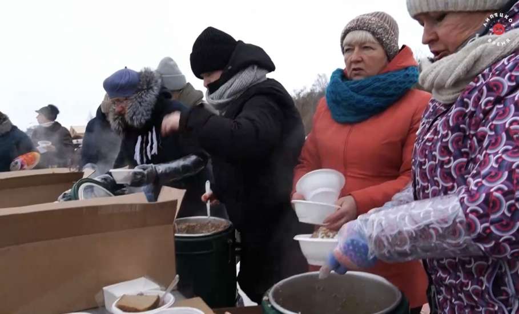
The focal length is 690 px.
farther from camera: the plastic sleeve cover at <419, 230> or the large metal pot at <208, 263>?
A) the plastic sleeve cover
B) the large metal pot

B)

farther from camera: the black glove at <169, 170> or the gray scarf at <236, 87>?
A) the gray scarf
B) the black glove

B)

